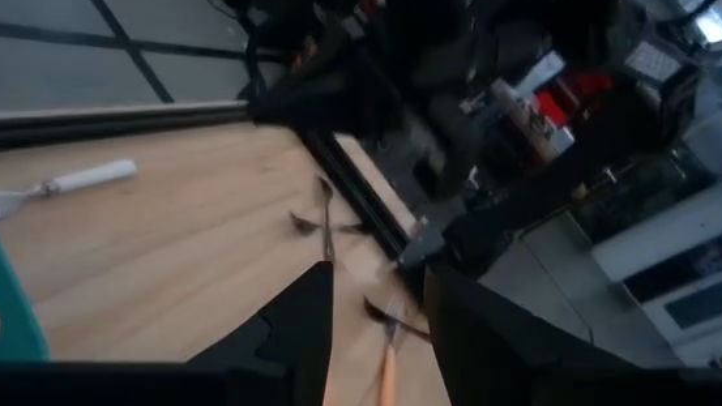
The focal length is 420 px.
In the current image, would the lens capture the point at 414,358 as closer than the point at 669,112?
No

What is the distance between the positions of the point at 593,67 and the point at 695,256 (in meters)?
5.818

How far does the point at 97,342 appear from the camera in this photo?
31.1cm

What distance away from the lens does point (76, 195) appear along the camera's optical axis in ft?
1.204

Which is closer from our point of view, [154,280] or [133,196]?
[154,280]

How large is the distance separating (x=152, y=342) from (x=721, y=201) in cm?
581.3

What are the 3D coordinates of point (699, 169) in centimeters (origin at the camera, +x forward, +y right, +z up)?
(462.6, 362.1, 36.1)

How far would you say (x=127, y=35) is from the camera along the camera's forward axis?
1886mm

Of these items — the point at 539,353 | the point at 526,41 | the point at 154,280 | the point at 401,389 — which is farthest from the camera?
the point at 401,389

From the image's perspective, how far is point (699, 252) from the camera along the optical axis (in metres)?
4.809

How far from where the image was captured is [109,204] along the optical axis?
38.6 cm

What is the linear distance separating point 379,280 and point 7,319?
49.9 cm

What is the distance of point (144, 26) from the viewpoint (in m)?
2.017

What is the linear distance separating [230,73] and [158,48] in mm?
430

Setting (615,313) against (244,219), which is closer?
(244,219)

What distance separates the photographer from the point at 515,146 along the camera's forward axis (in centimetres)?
329.3

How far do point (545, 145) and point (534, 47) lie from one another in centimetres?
230.9

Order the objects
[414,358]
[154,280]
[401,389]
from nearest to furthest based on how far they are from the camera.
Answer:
[154,280]
[401,389]
[414,358]

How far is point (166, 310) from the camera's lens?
36.8 centimetres

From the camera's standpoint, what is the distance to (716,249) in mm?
4737

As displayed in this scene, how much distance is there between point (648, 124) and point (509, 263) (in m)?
3.683

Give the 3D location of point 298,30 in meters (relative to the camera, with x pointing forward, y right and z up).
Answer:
(2.842, -0.425, 1.158)

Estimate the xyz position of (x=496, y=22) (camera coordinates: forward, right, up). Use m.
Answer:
(0.270, 0.085, 0.113)
